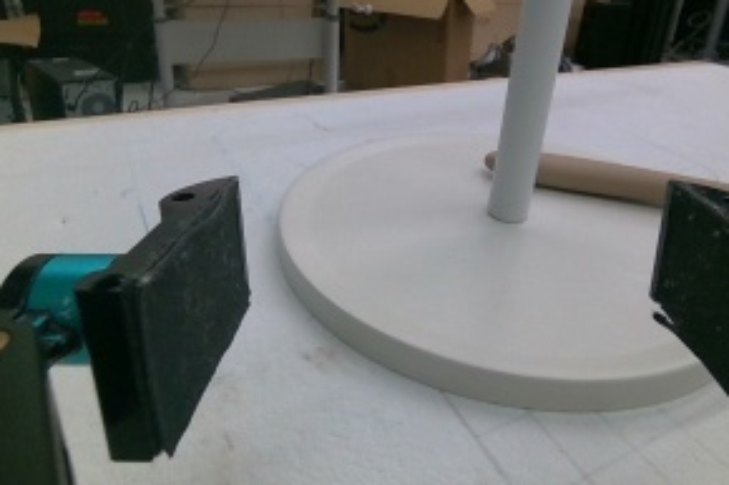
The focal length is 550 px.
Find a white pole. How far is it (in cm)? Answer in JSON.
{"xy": [524, 144], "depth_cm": 23.5}
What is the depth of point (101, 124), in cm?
36.6
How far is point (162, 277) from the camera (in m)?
0.069
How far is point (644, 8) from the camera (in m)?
1.452
